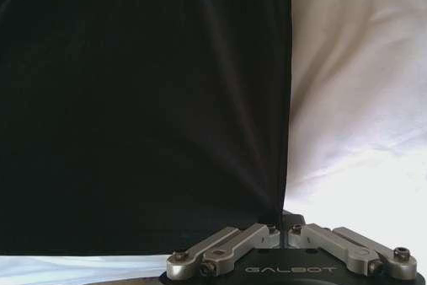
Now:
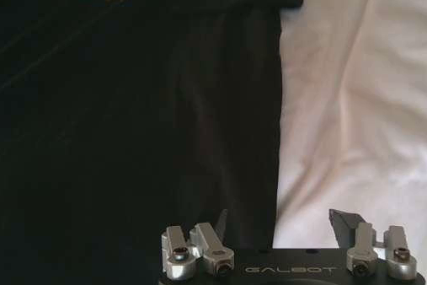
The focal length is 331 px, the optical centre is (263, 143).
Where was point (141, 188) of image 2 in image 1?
[158, 82]
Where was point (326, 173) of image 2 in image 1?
[354, 38]
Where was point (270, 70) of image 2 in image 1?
out of view
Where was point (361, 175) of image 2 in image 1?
[396, 34]
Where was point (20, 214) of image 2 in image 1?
[51, 123]
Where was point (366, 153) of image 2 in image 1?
[401, 8]
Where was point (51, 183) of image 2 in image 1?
[72, 90]
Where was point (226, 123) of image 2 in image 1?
[237, 1]
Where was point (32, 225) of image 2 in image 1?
[64, 132]
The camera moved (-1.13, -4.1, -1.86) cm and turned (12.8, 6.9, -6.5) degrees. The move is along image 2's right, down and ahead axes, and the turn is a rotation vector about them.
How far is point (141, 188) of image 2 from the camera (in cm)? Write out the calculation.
Match in image 1: (158, 82)
Lens distortion: small
Corrected for the turn = (158, 82) rotated by (-12.8, -6.9, 6.5) degrees = (118, 141)
Shift in y = 141 - 188 = -47 px
Pixels from centre = 141 - 143 = -2 px
Depth = (focal length * move down - pixels from centre * move ahead) / shift = (331 * (-4.1) - (-2) * (-1.86)) / (-47) = (-1357.1 - 3.72) / (-47) = -1360.82 / (-47) = 29.0 cm
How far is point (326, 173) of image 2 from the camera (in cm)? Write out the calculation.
Match in image 1: (354, 38)
Lens distortion: small
Corrected for the turn = (354, 38) rotated by (-12.8, -6.9, 6.5) degrees = (316, 125)
Shift in y = 125 - 173 = -48 px
Pixels from centre = 125 - 143 = -18 px
Depth = (focal length * move down - pixels from centre * move ahead) / shift = (331 * (-4.1) - (-18) * (-1.86)) / (-48) = (-1357.1 - 33.48) / (-48) = -1390.58 / (-48) = 29.0 cm
